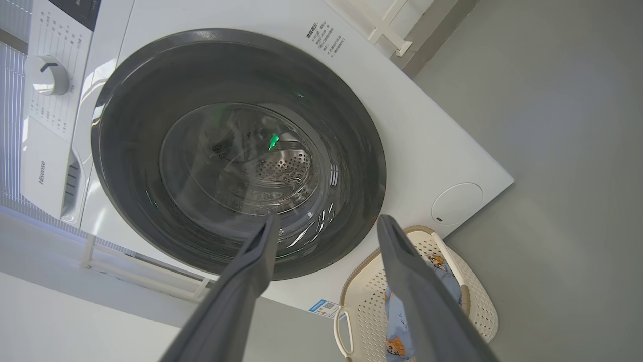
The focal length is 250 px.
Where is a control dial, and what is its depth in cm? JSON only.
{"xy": [47, 75], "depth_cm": 33.1}
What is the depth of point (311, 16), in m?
0.30
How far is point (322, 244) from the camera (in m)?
0.47
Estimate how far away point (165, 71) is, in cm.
31.5
